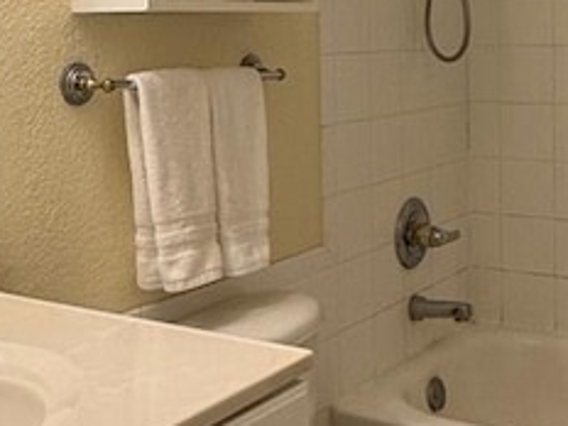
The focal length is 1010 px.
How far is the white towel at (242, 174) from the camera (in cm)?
176.9
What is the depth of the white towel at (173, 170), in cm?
163.6
